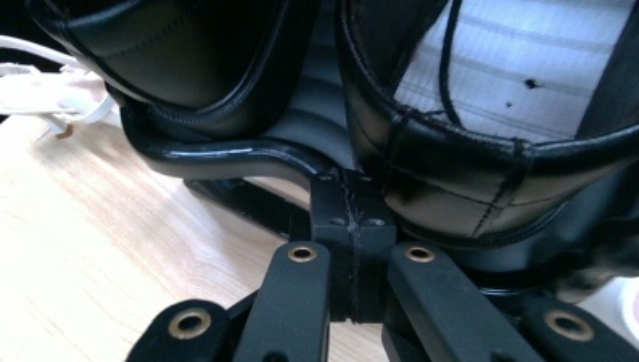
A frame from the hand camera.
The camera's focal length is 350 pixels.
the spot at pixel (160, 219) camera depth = 30.1 cm.
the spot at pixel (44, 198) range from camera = 33.2 cm.
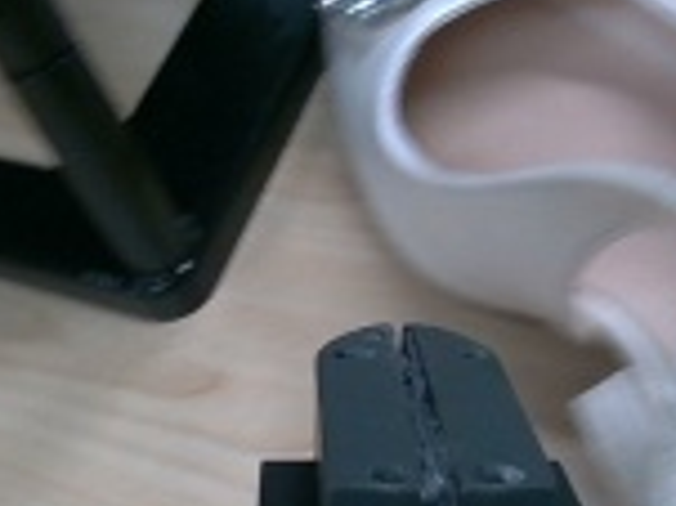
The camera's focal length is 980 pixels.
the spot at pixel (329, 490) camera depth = 8.1 cm.
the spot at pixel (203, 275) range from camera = 22.8 cm.
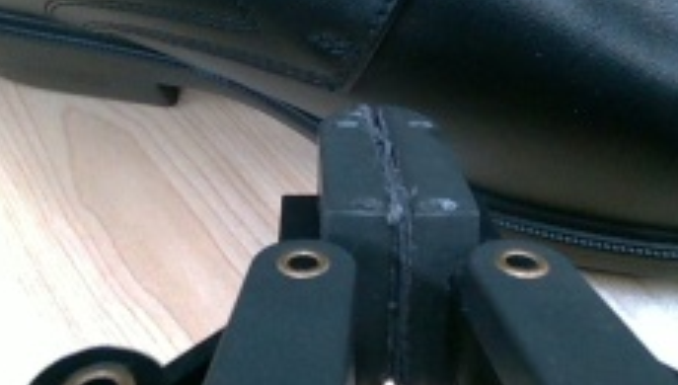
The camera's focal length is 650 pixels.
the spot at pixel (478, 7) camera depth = 10.1 cm.
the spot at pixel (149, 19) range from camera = 13.6 cm.
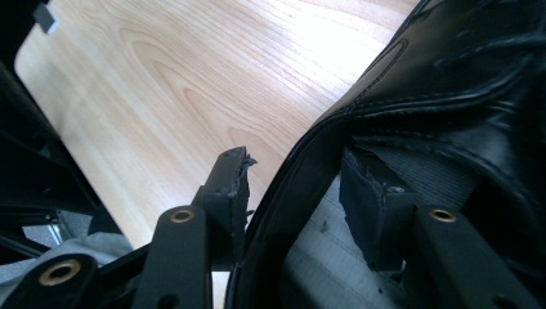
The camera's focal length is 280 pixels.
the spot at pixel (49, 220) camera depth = 123.0 cm.
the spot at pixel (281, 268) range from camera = 15.4 cm.
